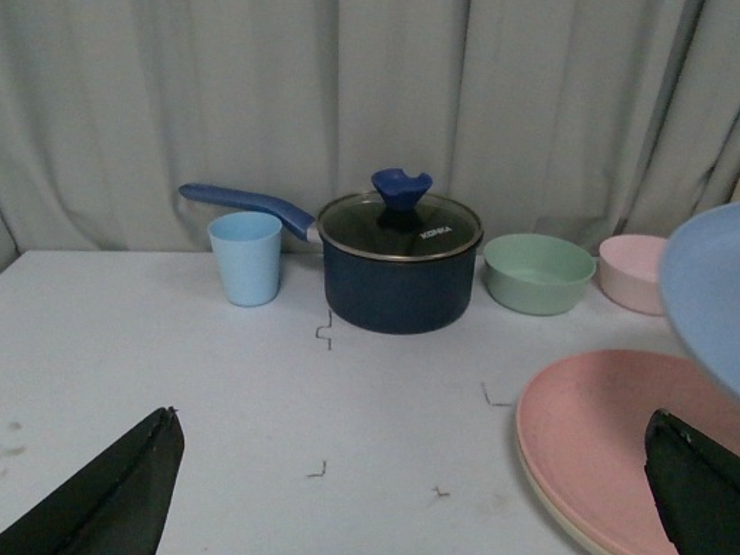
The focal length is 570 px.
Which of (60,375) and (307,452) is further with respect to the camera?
(60,375)

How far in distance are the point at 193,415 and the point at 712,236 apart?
426 millimetres

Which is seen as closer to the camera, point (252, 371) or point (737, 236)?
point (737, 236)

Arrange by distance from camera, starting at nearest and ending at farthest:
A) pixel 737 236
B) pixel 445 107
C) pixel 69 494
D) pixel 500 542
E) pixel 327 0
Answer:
1. pixel 69 494
2. pixel 500 542
3. pixel 737 236
4. pixel 327 0
5. pixel 445 107

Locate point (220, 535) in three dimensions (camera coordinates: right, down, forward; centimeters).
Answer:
(-9.9, 17.1, 36.8)

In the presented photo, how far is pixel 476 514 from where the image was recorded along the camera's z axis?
38.7 cm

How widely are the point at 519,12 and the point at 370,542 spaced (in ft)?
1.593

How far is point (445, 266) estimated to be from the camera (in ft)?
1.765

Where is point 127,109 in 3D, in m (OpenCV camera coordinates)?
(-0.255, -0.177, 0.593)

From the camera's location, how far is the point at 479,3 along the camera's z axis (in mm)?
548

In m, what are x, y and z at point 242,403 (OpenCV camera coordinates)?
(-0.109, 0.107, 0.480)

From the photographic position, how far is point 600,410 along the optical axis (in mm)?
463

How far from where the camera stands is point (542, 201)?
678 mm

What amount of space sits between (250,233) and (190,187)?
0.093 m

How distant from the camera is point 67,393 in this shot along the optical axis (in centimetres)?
48.9

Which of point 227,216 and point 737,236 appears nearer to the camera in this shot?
point 737,236

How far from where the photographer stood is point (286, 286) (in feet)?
2.136

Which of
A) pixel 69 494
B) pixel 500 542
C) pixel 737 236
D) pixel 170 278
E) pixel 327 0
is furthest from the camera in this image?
pixel 170 278

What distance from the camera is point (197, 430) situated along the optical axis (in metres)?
0.452

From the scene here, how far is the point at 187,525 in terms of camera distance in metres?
0.373

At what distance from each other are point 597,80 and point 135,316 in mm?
543

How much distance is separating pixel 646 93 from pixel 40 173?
2.170 ft

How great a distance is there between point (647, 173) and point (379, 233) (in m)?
0.328
